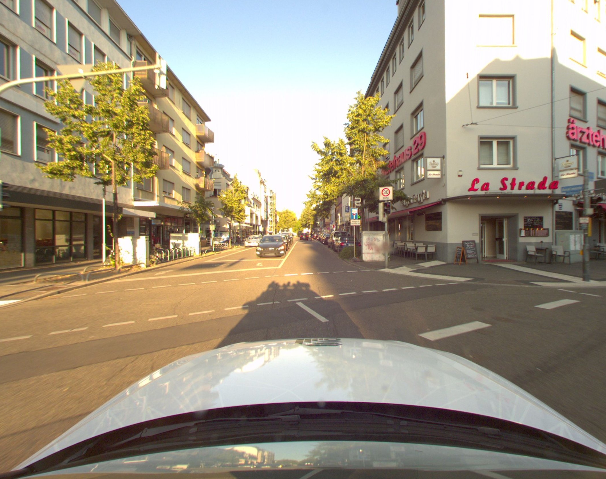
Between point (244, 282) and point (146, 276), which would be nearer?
point (244, 282)

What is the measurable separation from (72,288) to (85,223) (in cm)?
958

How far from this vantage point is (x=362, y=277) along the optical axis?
9.51 m

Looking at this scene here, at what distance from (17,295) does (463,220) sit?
17.1 meters

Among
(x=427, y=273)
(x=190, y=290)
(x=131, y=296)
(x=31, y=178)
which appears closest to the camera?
(x=131, y=296)

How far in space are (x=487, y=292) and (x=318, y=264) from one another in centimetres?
780

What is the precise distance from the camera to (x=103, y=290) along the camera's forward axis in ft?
28.2

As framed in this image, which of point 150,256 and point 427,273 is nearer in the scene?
point 427,273

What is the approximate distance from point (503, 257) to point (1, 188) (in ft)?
65.2

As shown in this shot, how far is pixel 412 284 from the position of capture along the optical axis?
814 cm

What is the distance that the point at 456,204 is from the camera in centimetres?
1361

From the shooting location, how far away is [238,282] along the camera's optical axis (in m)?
8.96

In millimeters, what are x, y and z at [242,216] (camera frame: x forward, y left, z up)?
(33727, 7271, 2734)

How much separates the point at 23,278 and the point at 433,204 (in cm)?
1823

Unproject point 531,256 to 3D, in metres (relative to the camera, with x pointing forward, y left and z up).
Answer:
(13.63, -11.57, -0.86)

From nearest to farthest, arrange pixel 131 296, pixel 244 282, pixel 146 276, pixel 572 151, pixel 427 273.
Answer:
1. pixel 131 296
2. pixel 244 282
3. pixel 427 273
4. pixel 146 276
5. pixel 572 151

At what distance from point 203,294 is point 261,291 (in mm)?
1493

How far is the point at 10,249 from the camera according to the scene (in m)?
14.7

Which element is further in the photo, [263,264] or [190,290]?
[263,264]

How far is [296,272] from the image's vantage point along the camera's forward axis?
10.8m

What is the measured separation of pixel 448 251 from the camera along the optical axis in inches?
539

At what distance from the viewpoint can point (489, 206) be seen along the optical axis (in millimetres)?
13594

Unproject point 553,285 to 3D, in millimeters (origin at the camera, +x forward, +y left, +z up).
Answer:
(7872, -7345, -1327)
